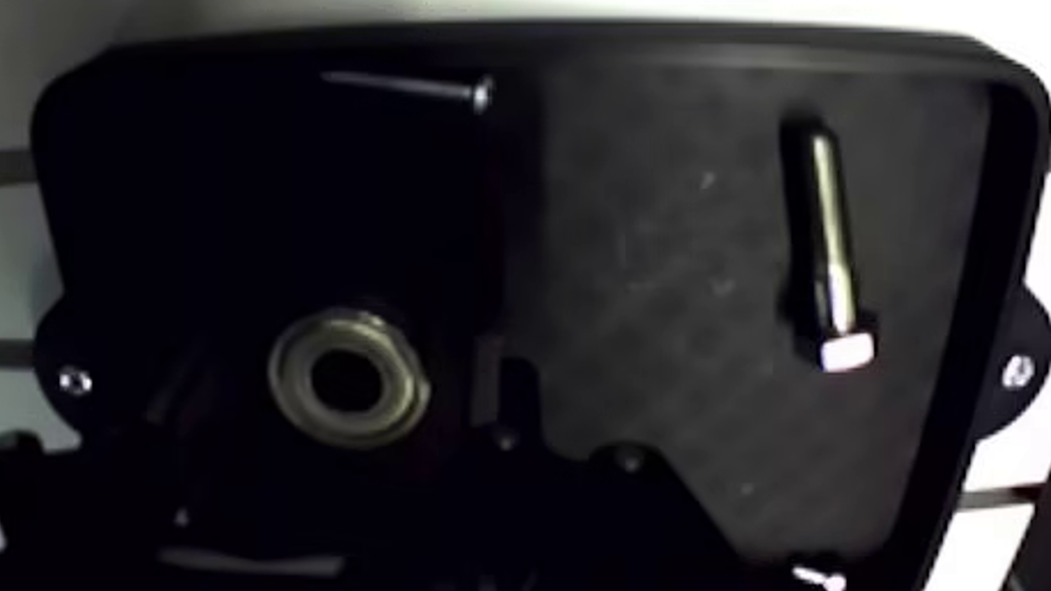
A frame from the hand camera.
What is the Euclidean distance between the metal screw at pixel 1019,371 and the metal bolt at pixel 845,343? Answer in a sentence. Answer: The actual distance between the metal screw at pixel 1019,371 and the metal bolt at pixel 845,343 is close to 0.055 m.
